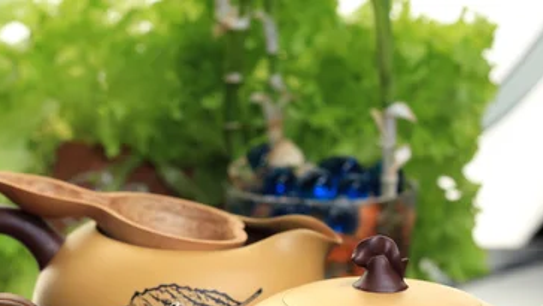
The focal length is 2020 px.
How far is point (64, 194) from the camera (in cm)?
69.8
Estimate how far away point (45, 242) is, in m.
0.70
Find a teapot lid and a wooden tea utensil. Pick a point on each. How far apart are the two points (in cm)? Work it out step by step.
Teapot lid: at (382, 293), depth ≈ 61.2 cm
Wooden tea utensil: at (118, 211), depth ≈ 70.4 cm
Gap in the image plane ≈ 8.6 cm
Depth gap = 70.4 - 61.2 = 9.2 cm
Distance = √(gap in the image plane² + depth gap²) = √(8.6² + 9.2²) = 12.6 cm
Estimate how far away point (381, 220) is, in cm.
91.3
